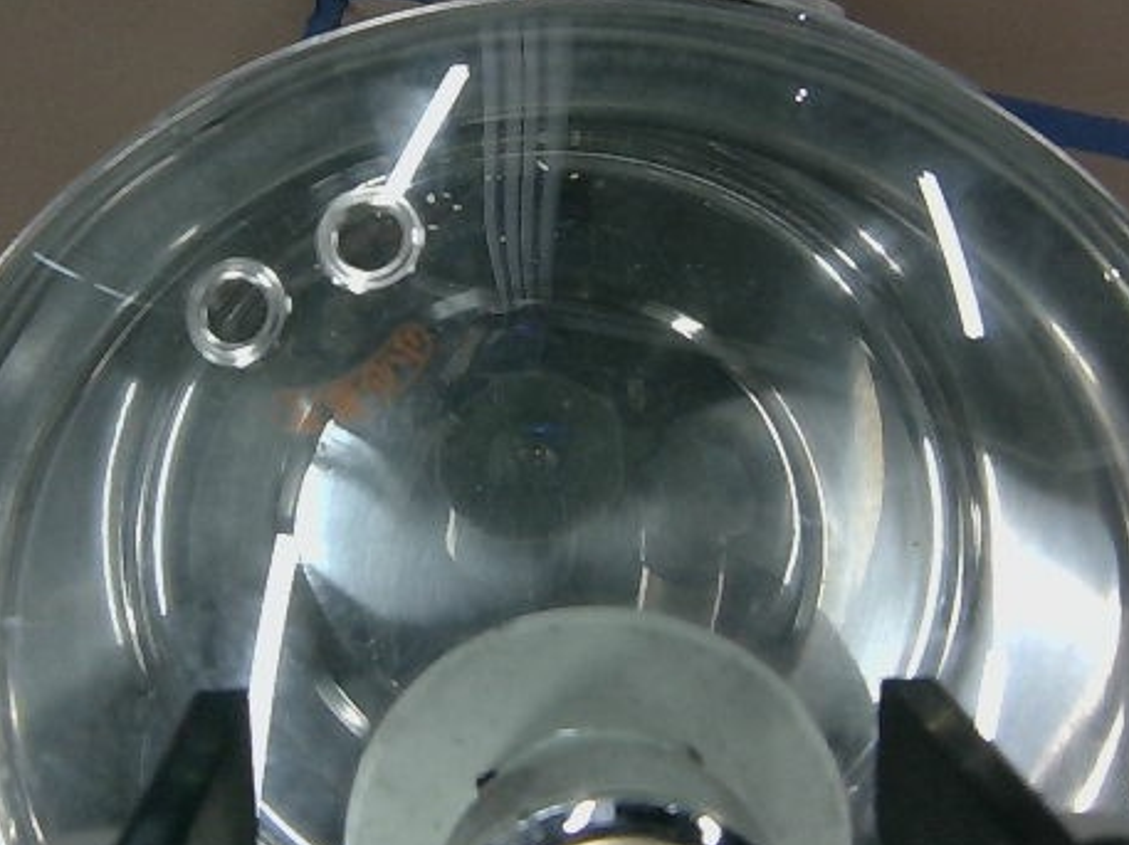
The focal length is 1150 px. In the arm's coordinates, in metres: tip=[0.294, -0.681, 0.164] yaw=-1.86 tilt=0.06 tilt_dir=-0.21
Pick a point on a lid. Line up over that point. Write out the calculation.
Lid: pixel (905, 441)
Going straight down, the gripper lands at: (559, 717)
Offset right in the image ≈ 0.081 m
Offset up in the image ≈ 0.022 m
Image right, in the arm's axes = (cos(yaw), sin(yaw)) = (cos(-1.86), sin(-1.86)) = (-0.285, -0.958)
Image up, in the arm's axes = (-sin(yaw), cos(yaw)) = (0.958, -0.285)
Move = offset right * image right + offset up * image up = 0.081 * (-0.285, -0.958) + 0.022 * (0.958, -0.285) = (-0.002, -0.084) m
Target = tip + move = (0.294, -0.681) + (-0.002, -0.084) = (0.292, -0.765) m
Distance to move = sqrt((-0.002)^2 + (-0.084)^2) = 0.084 m
Lined up before the move (within 0.02 m)? 0.084 >= 0.02, so no
